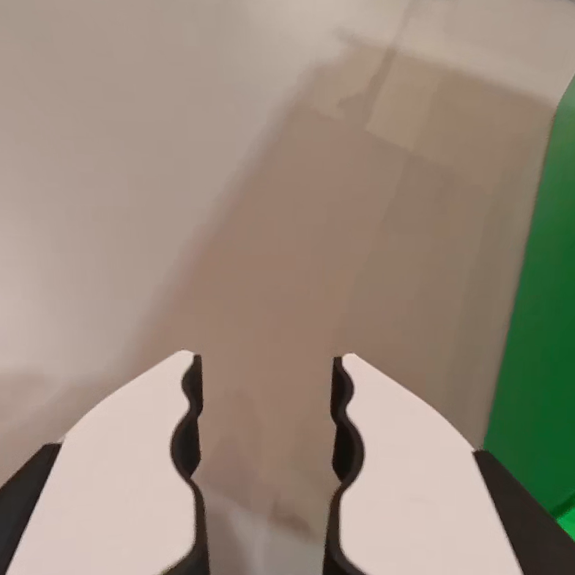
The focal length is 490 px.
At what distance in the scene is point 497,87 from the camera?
0.333m

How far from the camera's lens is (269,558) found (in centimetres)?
15.4

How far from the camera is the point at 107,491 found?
0.077 m

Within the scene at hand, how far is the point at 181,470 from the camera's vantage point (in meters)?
0.093

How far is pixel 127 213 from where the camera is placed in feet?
0.779

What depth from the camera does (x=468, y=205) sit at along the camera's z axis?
27.0 cm

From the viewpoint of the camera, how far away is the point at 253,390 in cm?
19.2

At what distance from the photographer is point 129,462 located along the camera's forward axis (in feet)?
0.275

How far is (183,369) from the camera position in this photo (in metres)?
0.115
